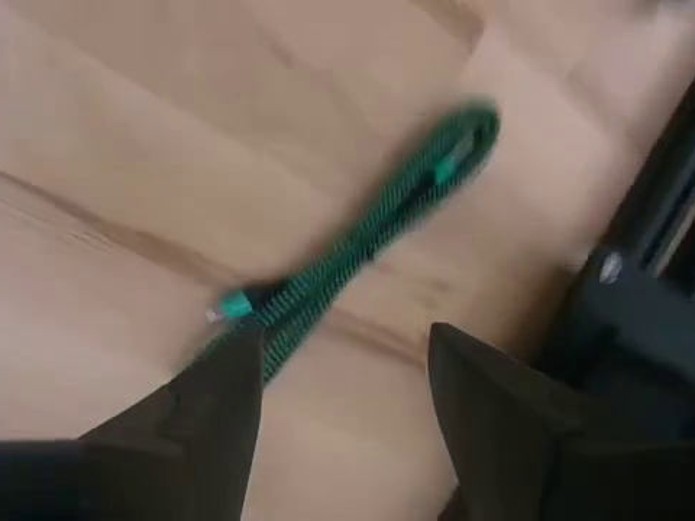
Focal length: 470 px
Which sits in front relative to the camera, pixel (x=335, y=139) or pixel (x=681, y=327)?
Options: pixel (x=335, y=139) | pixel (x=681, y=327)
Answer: pixel (x=335, y=139)
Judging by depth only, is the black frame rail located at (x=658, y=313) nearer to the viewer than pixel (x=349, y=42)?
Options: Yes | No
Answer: No
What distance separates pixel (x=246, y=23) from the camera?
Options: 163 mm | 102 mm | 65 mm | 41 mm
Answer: 163 mm
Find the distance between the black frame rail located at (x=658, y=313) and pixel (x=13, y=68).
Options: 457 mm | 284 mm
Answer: 284 mm
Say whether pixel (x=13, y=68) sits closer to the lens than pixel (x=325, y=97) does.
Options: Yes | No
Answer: Yes
